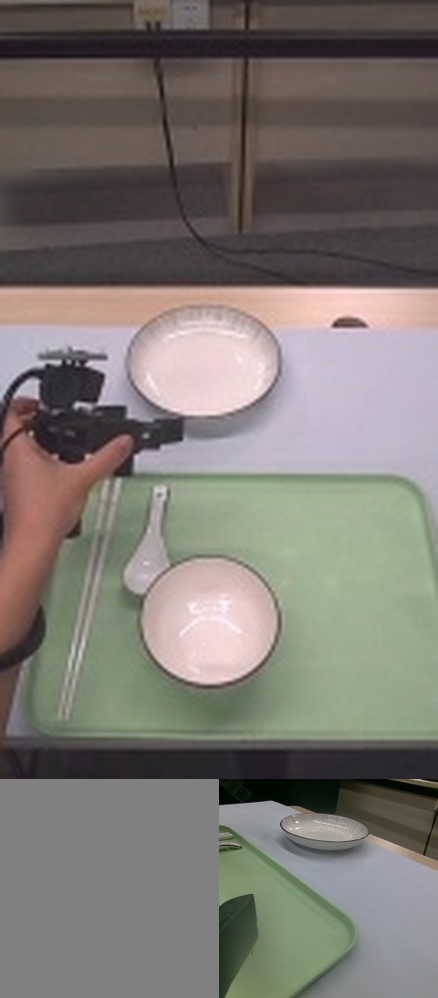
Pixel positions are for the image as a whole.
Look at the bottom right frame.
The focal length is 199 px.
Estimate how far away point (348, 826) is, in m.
0.450
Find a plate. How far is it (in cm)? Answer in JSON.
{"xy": [324, 829], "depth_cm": 46.1}
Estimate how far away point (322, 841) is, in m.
0.338
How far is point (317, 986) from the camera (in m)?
0.161
